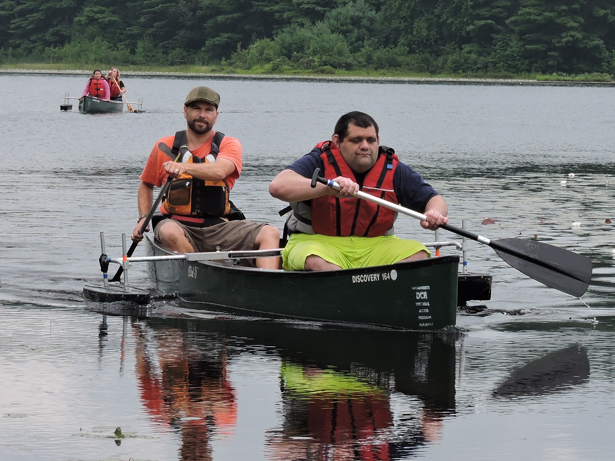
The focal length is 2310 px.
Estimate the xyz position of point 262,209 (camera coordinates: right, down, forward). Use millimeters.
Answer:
(-520, -245, 26516)

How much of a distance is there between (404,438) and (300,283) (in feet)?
15.6

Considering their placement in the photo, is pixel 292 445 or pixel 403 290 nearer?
pixel 292 445

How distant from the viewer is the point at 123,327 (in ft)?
48.1

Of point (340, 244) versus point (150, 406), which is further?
point (340, 244)

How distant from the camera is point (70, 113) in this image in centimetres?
7075

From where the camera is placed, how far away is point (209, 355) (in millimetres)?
12789

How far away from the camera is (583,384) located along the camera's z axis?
37.5ft

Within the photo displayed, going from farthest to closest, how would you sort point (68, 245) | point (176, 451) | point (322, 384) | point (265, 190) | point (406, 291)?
point (265, 190), point (68, 245), point (406, 291), point (322, 384), point (176, 451)

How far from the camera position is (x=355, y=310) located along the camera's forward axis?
549 inches

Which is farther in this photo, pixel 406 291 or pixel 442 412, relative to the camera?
pixel 406 291

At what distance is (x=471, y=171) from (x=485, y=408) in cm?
2754

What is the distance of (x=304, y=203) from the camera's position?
46.3 feet

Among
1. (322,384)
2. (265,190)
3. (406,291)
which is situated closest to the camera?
(322,384)

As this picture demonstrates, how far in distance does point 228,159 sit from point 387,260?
2173mm

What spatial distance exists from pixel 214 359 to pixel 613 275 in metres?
6.29

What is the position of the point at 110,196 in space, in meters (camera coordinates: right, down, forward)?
(-2.50, -0.43, 29.48)

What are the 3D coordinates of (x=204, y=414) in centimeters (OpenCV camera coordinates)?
(-45, 81, 1013)

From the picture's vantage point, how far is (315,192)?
43.8 ft

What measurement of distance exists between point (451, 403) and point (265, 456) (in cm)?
197

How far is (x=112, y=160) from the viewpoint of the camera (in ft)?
135

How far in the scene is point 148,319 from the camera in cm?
1531

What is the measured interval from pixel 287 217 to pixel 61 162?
15167mm
